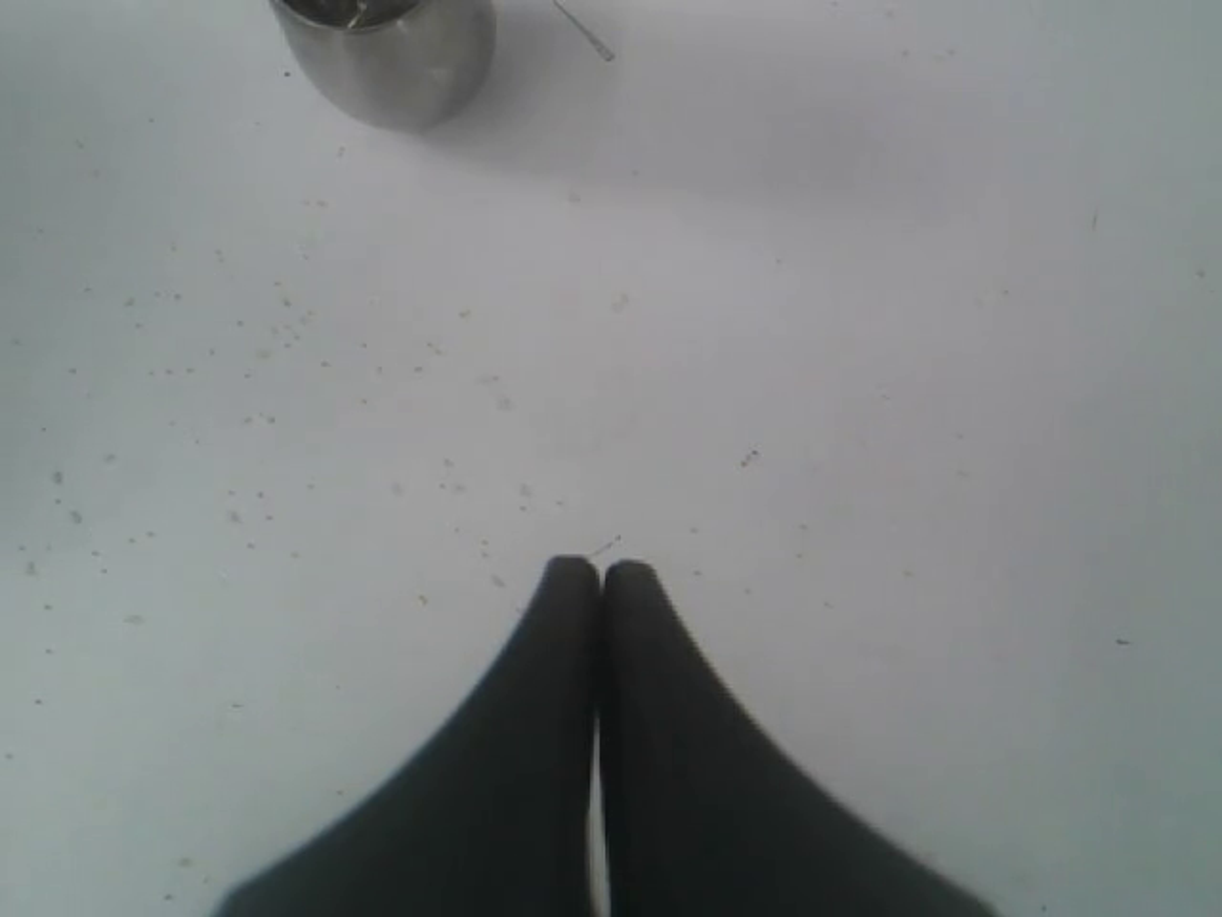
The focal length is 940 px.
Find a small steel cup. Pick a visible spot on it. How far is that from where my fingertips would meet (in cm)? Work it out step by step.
Where the fingertips would meet: at (604, 673), depth ≈ 12.0 cm
Small steel cup: at (401, 65), depth ≈ 34.3 cm
Forward = object depth - fingertip depth = 34.3 - 12.0 = 22.3 cm
Right of the fingertips ≈ -7.4 cm
Down from the fingertips ≈ -16.1 cm
Total distance = √(forward² + right² + down²) = √(22.3² + (-7.4)² + (-16.1)²) = 28.5 cm
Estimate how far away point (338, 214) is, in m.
0.398
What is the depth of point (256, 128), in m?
0.410
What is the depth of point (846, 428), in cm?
36.6
